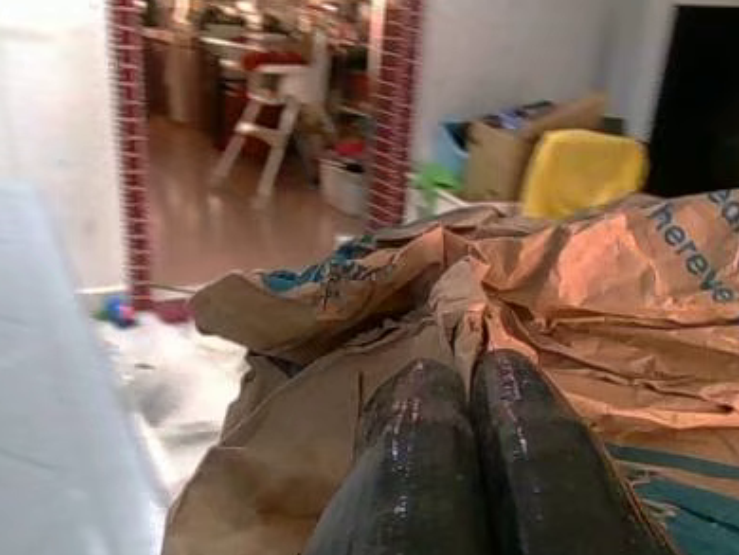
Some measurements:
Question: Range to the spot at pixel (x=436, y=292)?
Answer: 12.5cm

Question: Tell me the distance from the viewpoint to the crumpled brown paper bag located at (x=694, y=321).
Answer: 12.5cm

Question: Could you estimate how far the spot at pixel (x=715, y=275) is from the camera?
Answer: 12.5cm

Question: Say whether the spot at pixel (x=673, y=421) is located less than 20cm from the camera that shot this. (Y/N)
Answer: Y

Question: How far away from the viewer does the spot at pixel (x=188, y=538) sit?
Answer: 11.0cm

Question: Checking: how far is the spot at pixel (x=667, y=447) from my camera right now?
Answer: 12.3cm

